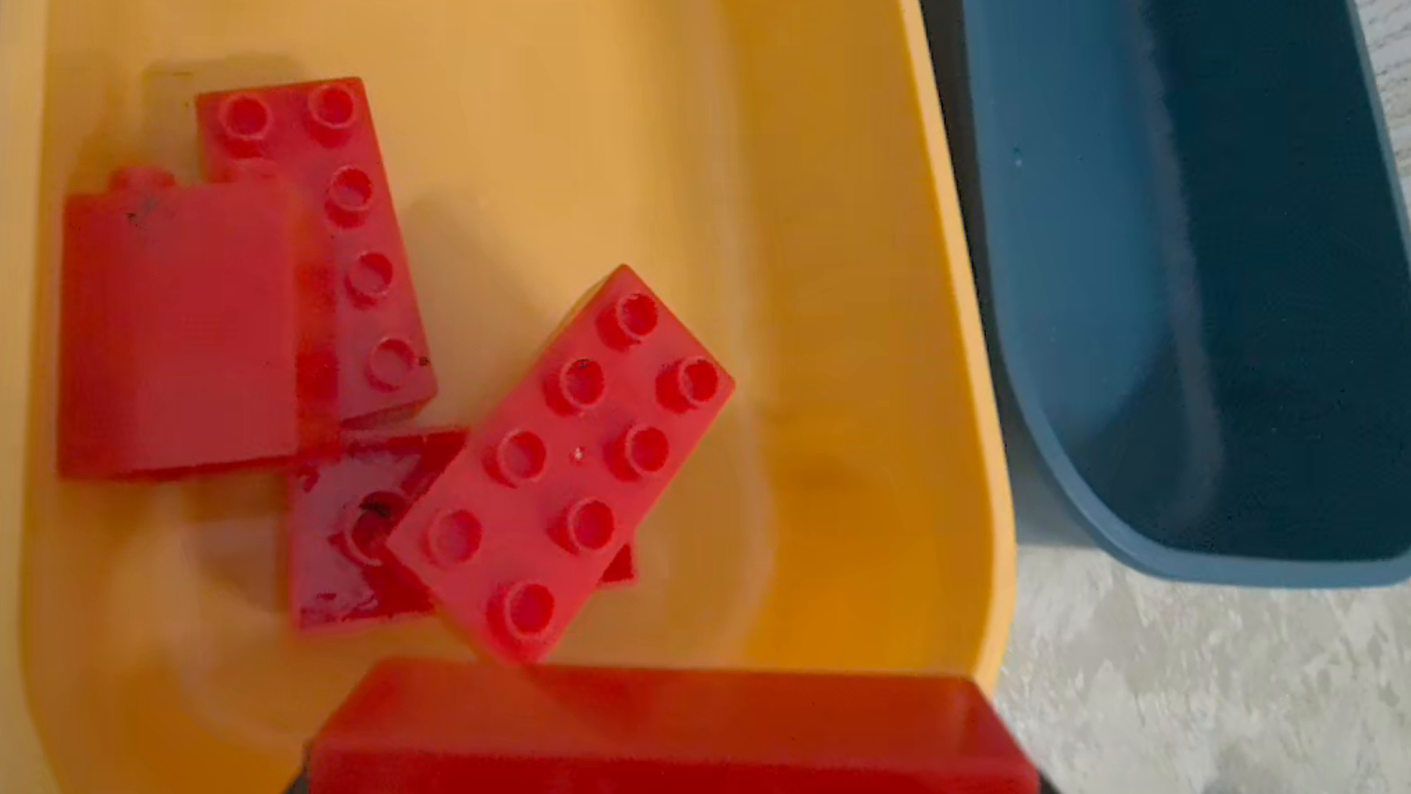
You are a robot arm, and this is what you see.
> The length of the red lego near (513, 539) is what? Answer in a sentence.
Physically, the red lego near (513, 539) is about 6.1 centimeters in length.
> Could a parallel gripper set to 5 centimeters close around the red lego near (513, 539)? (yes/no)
Yes.
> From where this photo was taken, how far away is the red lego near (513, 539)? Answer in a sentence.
From the lens, the red lego near (513, 539) is about 15.3 centimeters away.
